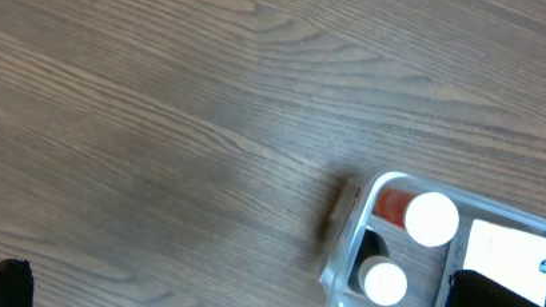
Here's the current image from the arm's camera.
Width across the white cap seen at (x=430, y=211), please. (Unit: cm) Reply in plain English.

The white cap seen at (x=430, y=211) measures 3.5 cm across.

